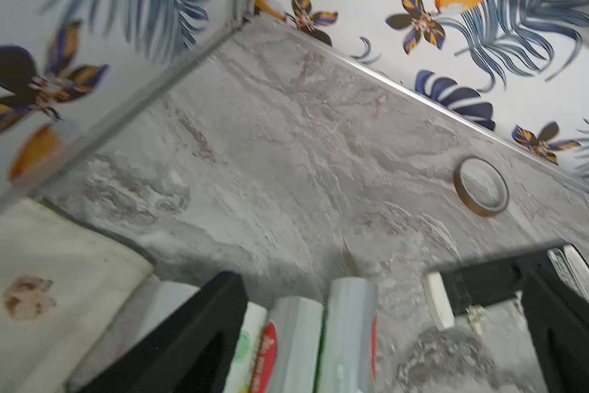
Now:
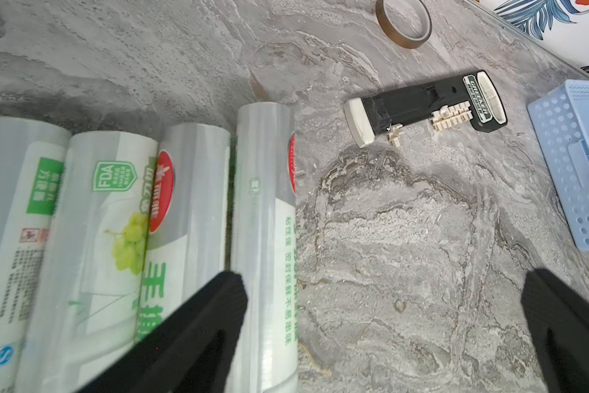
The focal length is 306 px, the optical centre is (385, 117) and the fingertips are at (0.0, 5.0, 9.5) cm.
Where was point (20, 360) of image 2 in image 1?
out of view
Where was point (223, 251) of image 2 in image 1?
out of view
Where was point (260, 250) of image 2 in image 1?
out of view
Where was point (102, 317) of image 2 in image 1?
out of view
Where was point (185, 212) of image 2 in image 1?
[279, 391]
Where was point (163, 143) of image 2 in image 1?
[272, 313]
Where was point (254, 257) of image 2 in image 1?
out of view
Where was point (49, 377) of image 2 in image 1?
out of view
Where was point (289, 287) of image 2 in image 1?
out of view
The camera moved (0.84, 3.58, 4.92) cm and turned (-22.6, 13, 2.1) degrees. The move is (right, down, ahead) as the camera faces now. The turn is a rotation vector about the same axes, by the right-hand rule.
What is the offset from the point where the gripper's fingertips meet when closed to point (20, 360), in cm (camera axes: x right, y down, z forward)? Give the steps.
In image 1: out of view, so can't triangulate
Depth by eye ≈ 15.7 cm
Right of the camera ≈ -18.7 cm
Down from the camera ≈ 11.7 cm
Offset = (right, down, depth) - fingertips = (-18.7, 11.7, 15.7) - (0.0, 5.0, 9.5) = (-18.7, 6.7, 6.2) cm
Between the fingers? no
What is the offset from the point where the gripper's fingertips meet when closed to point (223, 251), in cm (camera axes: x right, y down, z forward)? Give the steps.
In image 1: out of view, so can't triangulate
Depth by eye ≈ 22.2 cm
Right of the camera ≈ -11.8 cm
Down from the camera ≈ 9.1 cm
Offset = (right, down, depth) - fingertips = (-11.8, 9.1, 22.2) - (0.0, 5.0, 9.5) = (-11.8, 4.1, 12.7) cm
Between the fingers? no
